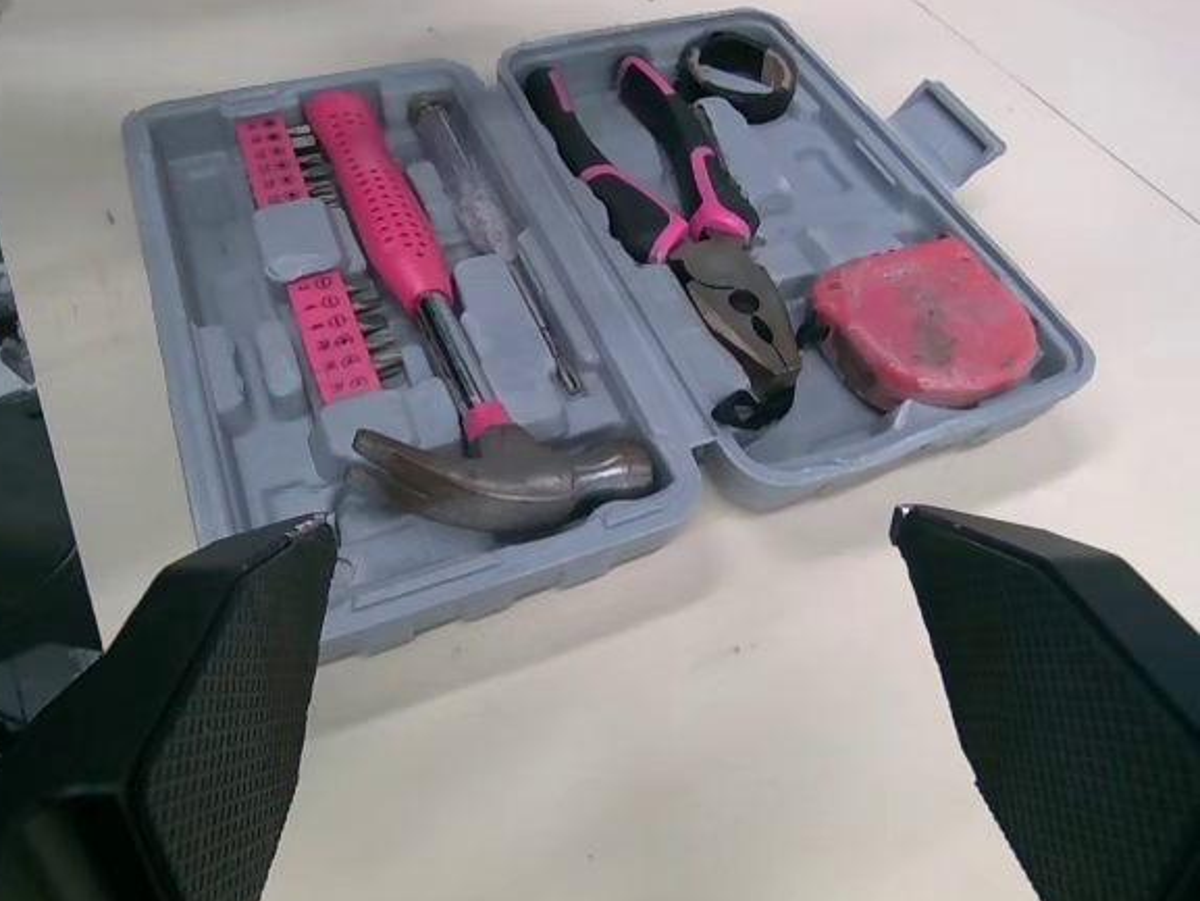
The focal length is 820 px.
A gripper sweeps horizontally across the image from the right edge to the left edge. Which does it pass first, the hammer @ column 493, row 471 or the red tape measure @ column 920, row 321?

The red tape measure

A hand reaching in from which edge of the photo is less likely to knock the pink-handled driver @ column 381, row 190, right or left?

Right

